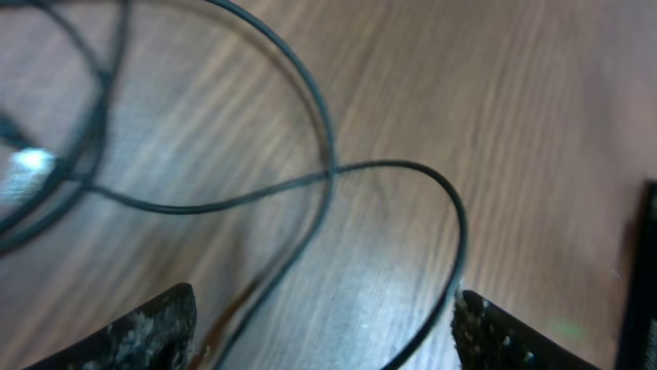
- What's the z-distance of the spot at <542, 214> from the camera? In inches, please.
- 10.1 inches.
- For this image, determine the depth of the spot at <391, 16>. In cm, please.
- 22.2 centimetres.
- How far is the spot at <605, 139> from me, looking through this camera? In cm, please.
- 29.7 centimetres.
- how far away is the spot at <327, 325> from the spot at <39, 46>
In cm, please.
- 19.4 centimetres.
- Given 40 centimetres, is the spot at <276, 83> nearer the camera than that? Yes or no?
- Yes.
